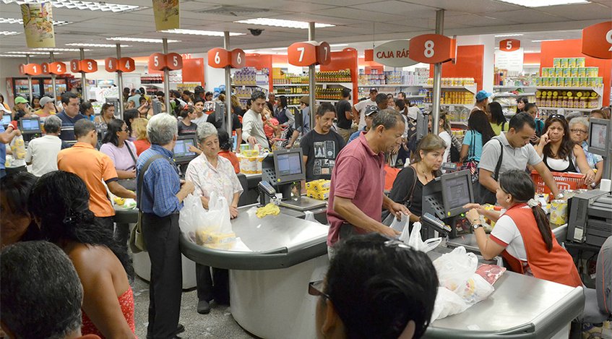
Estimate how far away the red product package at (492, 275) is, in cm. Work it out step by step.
Edge pixels: (478, 265), (497, 280)
True span ≈ 13.6 cm
Apparent span = √((497 - 478)² + (280 - 265)²) = 24 px
Focal length ≈ 510 px
Distance from the camera = focal length × true span / apparent span = 510 × 13.6 / 24 = 289.0 cm
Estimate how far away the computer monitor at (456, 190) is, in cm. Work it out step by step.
Edge pixels: (453, 172), (459, 214)
True span ≈ 29.0 cm
Apparent span = √((459 - 453)² + (214 - 172)²) = 42 px
Distance from the camera = focal length × true span / apparent span = 510 × 29.0 / 42 = 352.1 cm
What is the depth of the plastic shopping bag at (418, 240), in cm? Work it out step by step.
Edge pixels: (404, 226), (434, 248)
True span ≈ 20.1 cm
Apparent span = √((434 - 404)² + (248 - 226)²) = 37 px
Distance from the camera = focal length × true span / apparent span = 510 × 20.1 / 37 = 277.1 cm
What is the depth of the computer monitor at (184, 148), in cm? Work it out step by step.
Edge pixels: (185, 134), (185, 162)
True span ≈ 34.9 cm
Apparent span = 162 - 134 = 28 px
Distance from the camera = focal length × true span / apparent span = 510 × 34.9 / 28 = 635.7 cm
